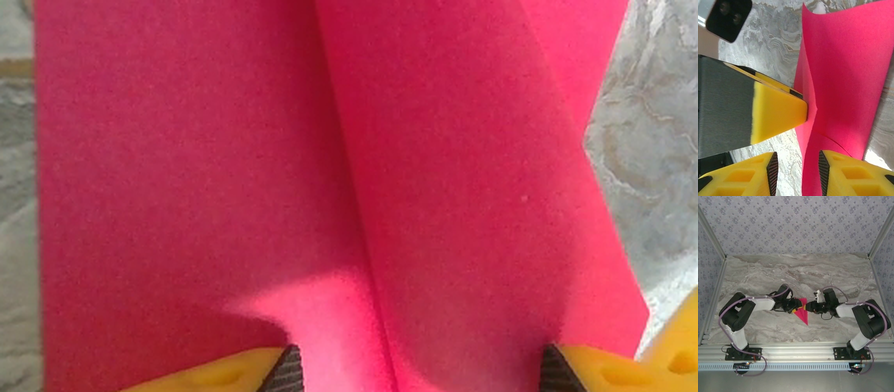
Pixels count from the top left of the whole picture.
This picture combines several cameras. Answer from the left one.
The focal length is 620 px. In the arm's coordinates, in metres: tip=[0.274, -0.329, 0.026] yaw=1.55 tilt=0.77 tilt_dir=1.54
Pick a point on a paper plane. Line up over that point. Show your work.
Paper plane: at (200, 85)
Going straight down, the gripper lands at: (411, 371)
Offset right in the image ≈ -0.021 m
Offset up in the image ≈ 0.050 m
Image right, in the arm's axes = (cos(yaw), sin(yaw)) = (cos(1.55), sin(1.55)) = (0.021, 1.000)
Image up, in the arm's axes = (-sin(yaw), cos(yaw)) = (-1.000, 0.021)
Move = offset right · image right + offset up · image up = -0.021 · (0.021, 1.000) + 0.050 · (-1.000, 0.021) = (-0.050, -0.020) m
New position = tip + move = (0.274, -0.329) + (-0.050, -0.020) = (0.224, -0.349) m
Length of the move = √((-0.050)² + (-0.020)²) = 0.054 m
Lined up before the move (within 0.02 m)? 0.054 ≥ 0.02, so no
